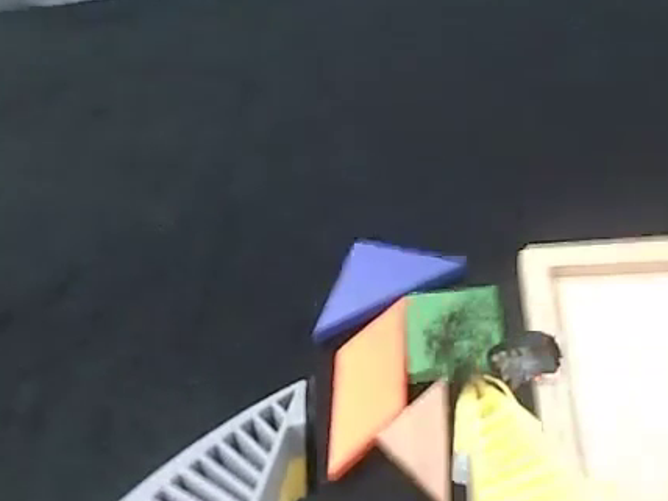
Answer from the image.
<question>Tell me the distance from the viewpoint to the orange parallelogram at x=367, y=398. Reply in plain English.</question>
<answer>Along the camera's viewing axis, the orange parallelogram at x=367, y=398 is 25.1 centimeters out.</answer>
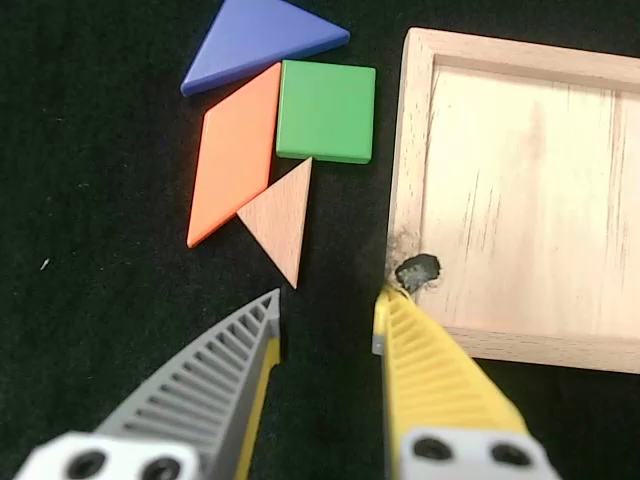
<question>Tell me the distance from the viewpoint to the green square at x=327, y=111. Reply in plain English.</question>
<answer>Along the camera's viewing axis, the green square at x=327, y=111 is 16.5 centimeters out.</answer>
